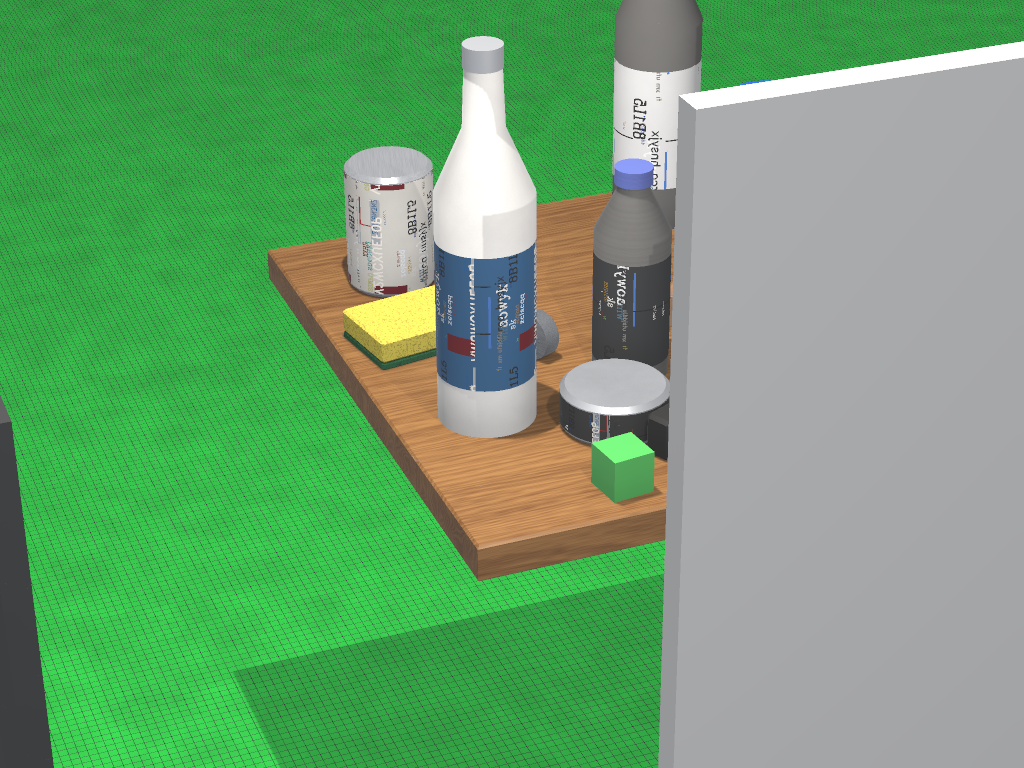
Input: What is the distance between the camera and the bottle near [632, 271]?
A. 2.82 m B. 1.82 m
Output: B.
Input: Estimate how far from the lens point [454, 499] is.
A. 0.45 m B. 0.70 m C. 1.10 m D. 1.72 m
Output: D.
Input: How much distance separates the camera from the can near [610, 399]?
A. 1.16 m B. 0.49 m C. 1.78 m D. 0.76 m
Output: C.
